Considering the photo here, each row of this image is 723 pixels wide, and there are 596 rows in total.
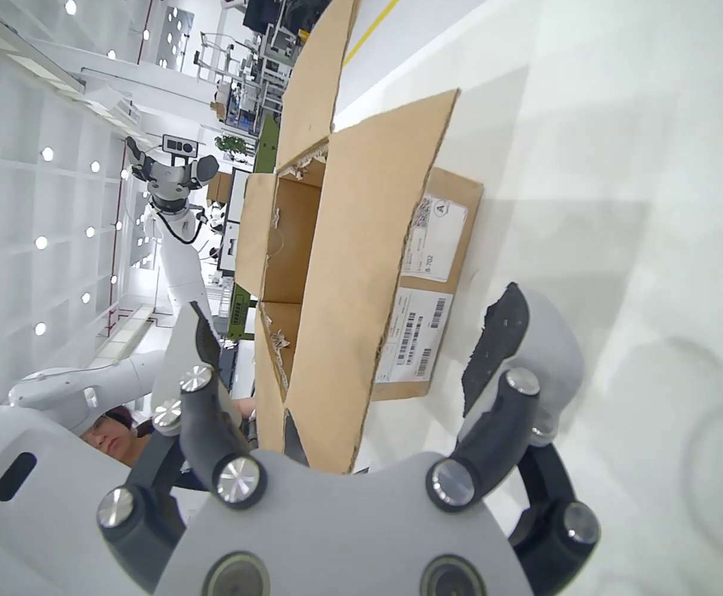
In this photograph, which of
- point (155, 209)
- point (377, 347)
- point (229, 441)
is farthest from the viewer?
point (155, 209)

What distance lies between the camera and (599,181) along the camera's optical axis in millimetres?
180

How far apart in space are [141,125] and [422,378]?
24.482 ft

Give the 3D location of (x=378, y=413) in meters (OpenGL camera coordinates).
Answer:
(0.022, -0.172, -0.426)

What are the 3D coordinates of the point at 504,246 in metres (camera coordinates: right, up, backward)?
(0.128, 0.047, -0.251)

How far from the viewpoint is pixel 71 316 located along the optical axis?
4660 mm

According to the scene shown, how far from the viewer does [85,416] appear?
501 mm

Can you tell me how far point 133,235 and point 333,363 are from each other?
7495 millimetres

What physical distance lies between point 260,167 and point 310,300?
76.8 centimetres

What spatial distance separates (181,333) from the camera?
0.319 ft

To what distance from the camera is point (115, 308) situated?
220.73 inches

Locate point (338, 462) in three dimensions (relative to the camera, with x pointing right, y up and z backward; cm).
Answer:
(-1.4, -9.2, -15.9)

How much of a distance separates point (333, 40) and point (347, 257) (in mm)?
179

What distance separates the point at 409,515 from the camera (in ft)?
0.177

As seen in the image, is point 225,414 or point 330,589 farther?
point 225,414

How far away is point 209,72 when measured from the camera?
15.259ft

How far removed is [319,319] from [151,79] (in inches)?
251.37

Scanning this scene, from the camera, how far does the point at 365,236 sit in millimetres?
147

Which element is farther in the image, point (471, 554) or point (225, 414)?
point (225, 414)

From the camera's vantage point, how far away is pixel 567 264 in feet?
0.655

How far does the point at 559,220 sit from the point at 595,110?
7.9 centimetres

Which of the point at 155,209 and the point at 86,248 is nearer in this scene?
the point at 155,209

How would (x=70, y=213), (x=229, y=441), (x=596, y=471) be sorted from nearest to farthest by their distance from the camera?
(x=229, y=441), (x=596, y=471), (x=70, y=213)
